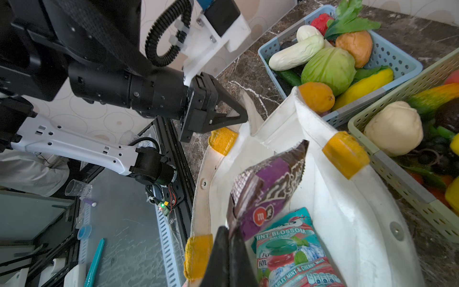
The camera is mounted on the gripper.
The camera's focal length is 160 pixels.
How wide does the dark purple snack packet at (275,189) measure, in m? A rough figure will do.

0.03 m

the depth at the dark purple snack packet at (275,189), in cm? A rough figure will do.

9 cm

